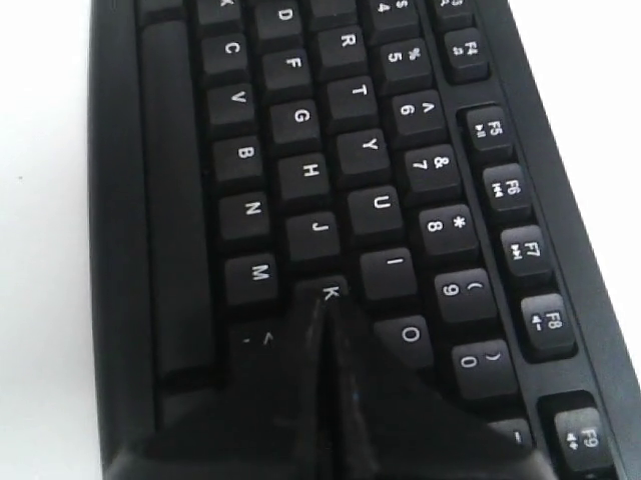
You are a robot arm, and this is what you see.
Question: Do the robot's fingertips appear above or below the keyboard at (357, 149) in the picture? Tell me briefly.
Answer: The robot's fingertips appear below the keyboard at (357, 149) in the picture.

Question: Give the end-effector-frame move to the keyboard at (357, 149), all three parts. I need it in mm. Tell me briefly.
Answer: Estimate: 10 millimeters right, 42 millimeters up and 46 millimeters forward.

